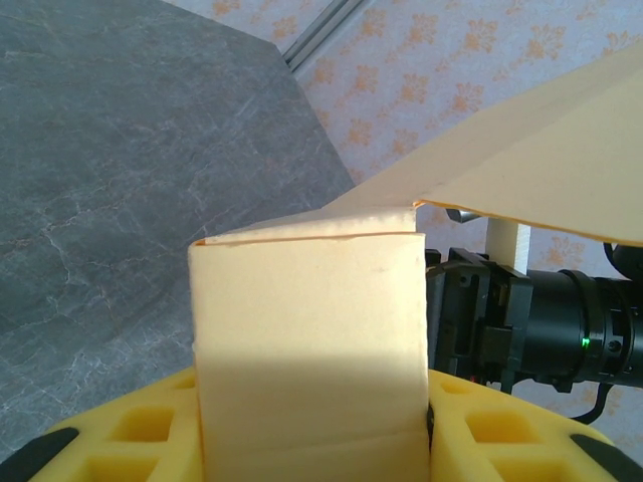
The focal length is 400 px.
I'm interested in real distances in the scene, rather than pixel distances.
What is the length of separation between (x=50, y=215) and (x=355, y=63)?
1.963ft

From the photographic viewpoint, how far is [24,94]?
32.3 centimetres

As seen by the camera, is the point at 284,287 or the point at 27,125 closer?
the point at 284,287

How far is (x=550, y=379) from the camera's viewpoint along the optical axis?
20.7cm

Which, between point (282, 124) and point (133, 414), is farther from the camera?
point (282, 124)

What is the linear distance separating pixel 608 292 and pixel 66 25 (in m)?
0.504

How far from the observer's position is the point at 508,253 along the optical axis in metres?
0.199

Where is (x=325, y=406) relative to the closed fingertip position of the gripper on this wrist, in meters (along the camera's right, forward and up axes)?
(0.000, -0.028, 0.007)

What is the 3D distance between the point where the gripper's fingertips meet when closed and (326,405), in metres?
0.029

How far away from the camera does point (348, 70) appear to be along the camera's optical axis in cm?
73.7

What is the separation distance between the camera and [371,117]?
0.725 metres

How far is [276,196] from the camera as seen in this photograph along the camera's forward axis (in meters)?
0.513

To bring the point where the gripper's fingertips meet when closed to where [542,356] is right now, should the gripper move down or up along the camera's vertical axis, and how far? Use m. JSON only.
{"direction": "down", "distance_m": 0.023}

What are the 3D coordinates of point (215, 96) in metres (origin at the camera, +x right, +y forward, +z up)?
(-0.133, 0.517, 0.190)

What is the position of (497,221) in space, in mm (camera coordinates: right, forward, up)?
(96, 209, 11)

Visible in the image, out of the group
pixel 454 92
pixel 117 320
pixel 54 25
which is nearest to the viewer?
pixel 117 320

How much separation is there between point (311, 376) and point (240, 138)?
48.7 centimetres

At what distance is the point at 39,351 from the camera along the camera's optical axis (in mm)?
248

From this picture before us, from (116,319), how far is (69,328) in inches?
1.24

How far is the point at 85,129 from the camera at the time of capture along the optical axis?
350 mm

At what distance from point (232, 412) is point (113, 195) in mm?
325

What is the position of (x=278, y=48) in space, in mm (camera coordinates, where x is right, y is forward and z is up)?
(-72, 747, 367)

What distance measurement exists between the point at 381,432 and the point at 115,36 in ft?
1.664

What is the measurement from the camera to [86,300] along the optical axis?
0.929 feet

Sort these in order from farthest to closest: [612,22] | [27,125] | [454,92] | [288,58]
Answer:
[288,58], [454,92], [612,22], [27,125]

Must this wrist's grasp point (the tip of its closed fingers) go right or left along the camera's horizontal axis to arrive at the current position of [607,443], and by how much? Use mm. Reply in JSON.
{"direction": "right", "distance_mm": 42}

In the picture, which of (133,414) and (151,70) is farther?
(151,70)
